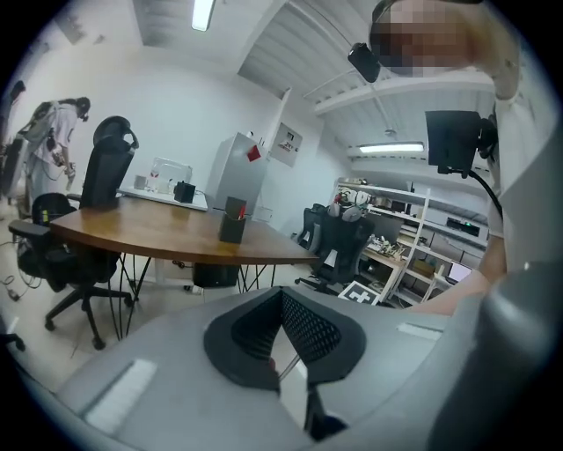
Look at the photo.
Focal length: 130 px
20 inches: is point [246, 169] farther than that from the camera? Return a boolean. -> true
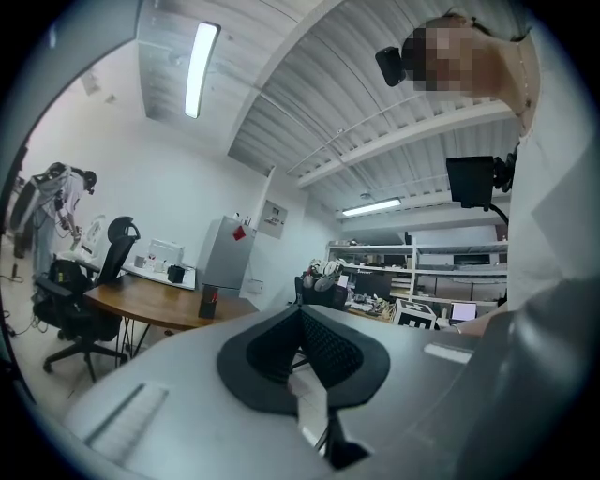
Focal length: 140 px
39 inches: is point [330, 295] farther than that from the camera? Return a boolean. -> true
